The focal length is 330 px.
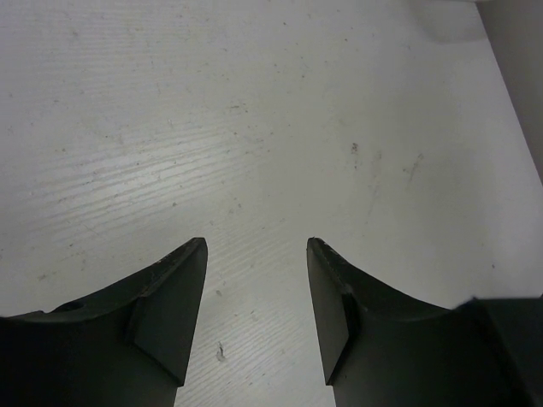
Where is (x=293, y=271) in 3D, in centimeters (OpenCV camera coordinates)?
(1.6, 4.8, 23.7)

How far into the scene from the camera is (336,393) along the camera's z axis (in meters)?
0.094

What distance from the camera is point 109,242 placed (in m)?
0.176

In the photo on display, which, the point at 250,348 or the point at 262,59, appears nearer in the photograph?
the point at 250,348

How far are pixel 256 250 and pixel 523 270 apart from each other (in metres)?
0.402

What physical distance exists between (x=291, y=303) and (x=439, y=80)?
33.3 centimetres

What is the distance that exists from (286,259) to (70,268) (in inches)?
5.26

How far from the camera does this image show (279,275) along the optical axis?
230 mm

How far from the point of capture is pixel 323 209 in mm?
264

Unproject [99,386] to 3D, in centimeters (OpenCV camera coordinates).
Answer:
(-3.3, 3.5, 6.2)

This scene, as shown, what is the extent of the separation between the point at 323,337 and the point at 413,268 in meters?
0.229

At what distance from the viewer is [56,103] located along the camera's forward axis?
6.89 inches

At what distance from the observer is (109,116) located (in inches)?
7.42

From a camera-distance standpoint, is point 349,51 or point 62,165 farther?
point 349,51

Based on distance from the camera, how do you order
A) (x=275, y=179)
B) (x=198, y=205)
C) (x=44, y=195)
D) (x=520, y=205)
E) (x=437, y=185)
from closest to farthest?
1. (x=44, y=195)
2. (x=198, y=205)
3. (x=275, y=179)
4. (x=437, y=185)
5. (x=520, y=205)

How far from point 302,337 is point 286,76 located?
19.9 centimetres

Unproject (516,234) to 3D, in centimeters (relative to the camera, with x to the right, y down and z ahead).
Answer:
(32.4, 4.1, 44.1)

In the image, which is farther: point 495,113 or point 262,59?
point 495,113

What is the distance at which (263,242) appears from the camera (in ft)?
0.750

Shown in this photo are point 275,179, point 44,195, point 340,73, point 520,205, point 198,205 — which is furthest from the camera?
point 520,205

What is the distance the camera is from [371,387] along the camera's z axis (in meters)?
0.067

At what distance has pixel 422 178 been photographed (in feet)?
1.131

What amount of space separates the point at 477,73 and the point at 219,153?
42.8cm
